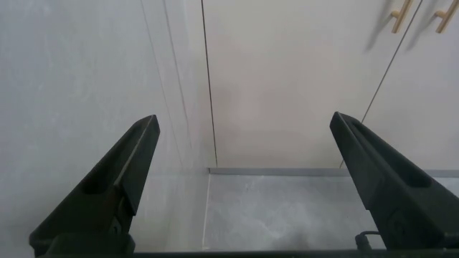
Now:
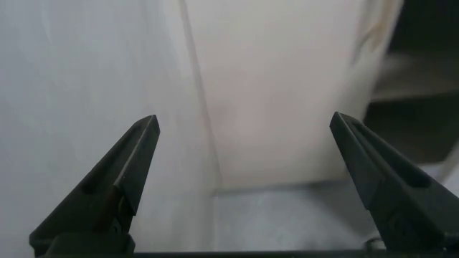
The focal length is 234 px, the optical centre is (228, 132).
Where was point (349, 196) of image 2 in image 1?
[345, 187]
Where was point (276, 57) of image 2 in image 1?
[290, 32]
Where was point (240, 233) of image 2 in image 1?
[233, 213]
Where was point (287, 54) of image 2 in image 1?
[302, 29]
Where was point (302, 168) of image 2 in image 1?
[302, 153]
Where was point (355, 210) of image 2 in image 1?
[349, 201]
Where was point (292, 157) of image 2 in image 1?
[294, 141]
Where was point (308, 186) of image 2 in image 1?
[306, 173]
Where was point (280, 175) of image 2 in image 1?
[278, 159]
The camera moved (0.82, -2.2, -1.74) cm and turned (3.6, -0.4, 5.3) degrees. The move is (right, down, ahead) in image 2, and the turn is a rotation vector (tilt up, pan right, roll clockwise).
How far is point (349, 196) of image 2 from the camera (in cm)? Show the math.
Same point in image 1: (345, 187)
Lens distortion: small
With the camera's turn undone = (345, 187) rotated by (-3.6, 0.4, -5.3) degrees = (354, 192)
Parallax in x = 354 - 349 = 5 px, too small to triangulate
Depth by eye ≈ 82.6 cm
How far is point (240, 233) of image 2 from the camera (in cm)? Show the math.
Same point in image 1: (233, 213)
Lens distortion: small
With the camera's turn undone = (233, 213) rotated by (-3.6, 0.4, -5.3) degrees = (243, 229)
Parallax in y = 229 - 233 = -4 px, too small to triangulate
Depth by eye ≈ 75.5 cm
